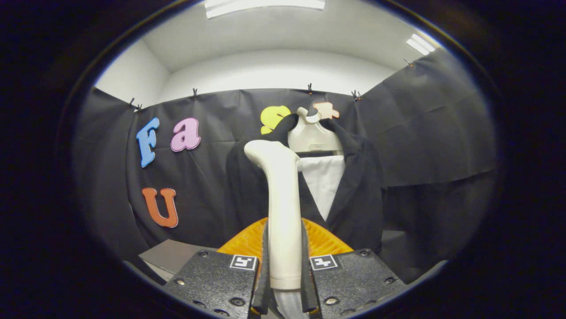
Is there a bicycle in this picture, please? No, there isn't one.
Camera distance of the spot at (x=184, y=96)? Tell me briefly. About 70 centimeters from the camera.
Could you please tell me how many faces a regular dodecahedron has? Twelve faces.
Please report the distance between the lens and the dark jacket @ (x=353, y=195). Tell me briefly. Roughly 28 centimeters.
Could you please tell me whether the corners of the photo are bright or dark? The corners are dark, with a black border around the rounded fisheye view.
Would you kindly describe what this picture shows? A wide-angle view from a gripper shows a pale, curved-ended object held upright in front of a dark garment on a hanger, with colorful letters on black curtains behind.
